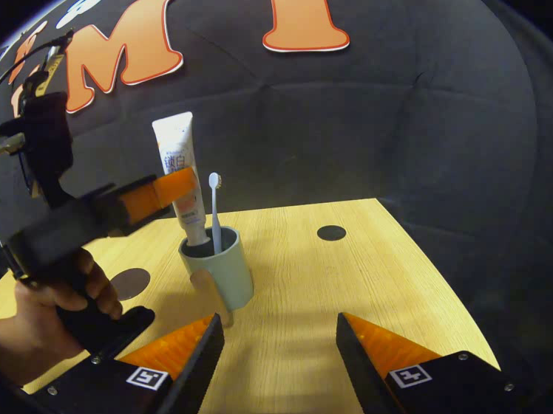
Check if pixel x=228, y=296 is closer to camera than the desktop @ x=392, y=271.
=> Yes
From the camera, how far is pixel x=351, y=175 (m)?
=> Roughly 0.506 meters
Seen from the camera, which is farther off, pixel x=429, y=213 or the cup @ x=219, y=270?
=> Pixel x=429, y=213
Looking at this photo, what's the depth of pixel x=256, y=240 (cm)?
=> Roughly 43.4 centimeters
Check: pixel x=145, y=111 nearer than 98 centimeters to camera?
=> Yes
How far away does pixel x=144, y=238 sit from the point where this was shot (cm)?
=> Roughly 48.5 centimeters
